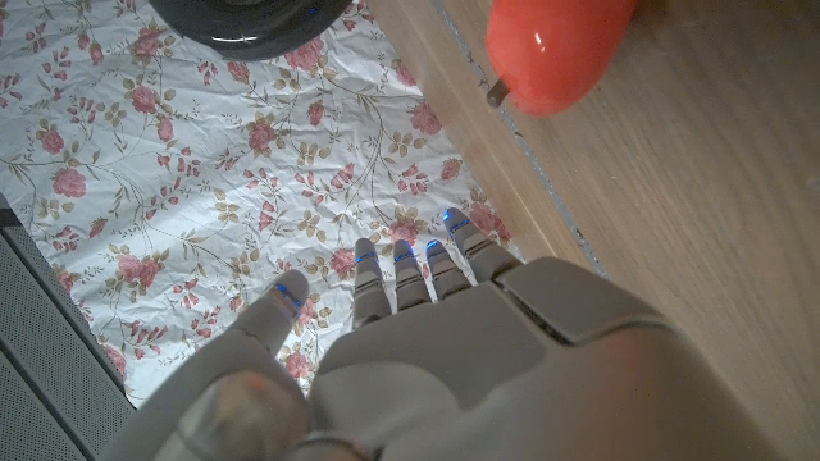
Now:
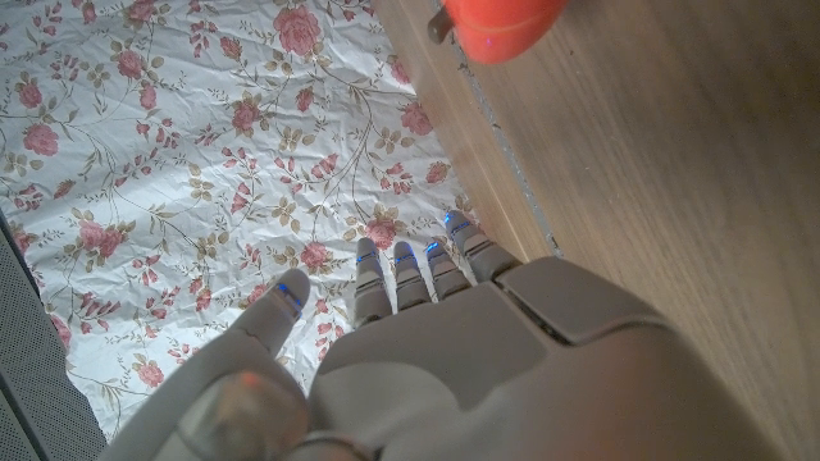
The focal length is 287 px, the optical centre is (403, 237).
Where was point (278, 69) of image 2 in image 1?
[287, 87]
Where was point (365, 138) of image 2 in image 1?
[379, 145]
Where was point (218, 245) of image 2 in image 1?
[250, 262]
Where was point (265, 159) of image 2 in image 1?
[286, 176]
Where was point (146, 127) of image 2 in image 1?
[167, 158]
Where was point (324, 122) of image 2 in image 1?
[338, 133]
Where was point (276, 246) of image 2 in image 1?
[305, 257]
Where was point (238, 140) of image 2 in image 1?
[258, 161]
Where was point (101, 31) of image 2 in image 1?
[111, 70]
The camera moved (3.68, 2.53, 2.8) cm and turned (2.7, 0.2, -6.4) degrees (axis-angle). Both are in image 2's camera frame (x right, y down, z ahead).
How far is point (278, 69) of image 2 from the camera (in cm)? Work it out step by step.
In image 1: (287, 87)
Lens distortion: small, but non-square pixels can throw off triangulation
Depth by eye ≈ 53.9 cm
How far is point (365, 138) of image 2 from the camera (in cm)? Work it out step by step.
In image 1: (379, 145)
Lens distortion: small, but non-square pixels can throw off triangulation
Depth by eye ≈ 52.1 cm
